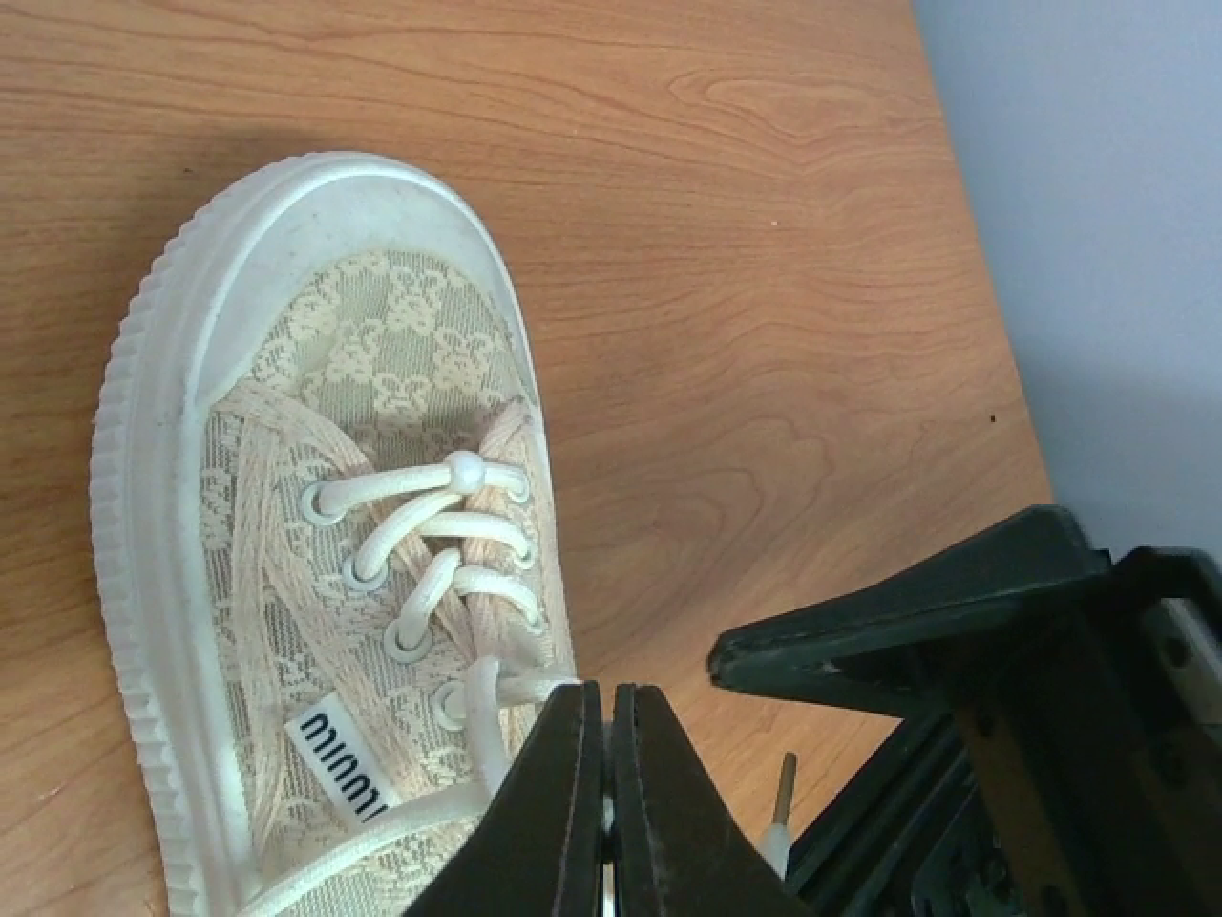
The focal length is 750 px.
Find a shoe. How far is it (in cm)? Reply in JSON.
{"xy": [319, 491], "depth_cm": 14.8}
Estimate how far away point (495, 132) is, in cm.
25.9
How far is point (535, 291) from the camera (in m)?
0.258
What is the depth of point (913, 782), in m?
0.364
